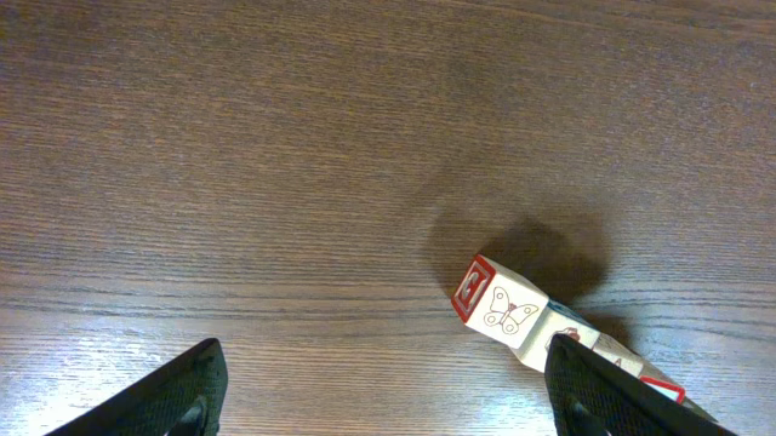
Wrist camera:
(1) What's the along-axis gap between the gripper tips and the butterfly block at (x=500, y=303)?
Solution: 0.076 m.
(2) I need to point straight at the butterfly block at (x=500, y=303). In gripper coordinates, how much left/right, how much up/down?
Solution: Right: 0.052 m; down: 0.043 m.
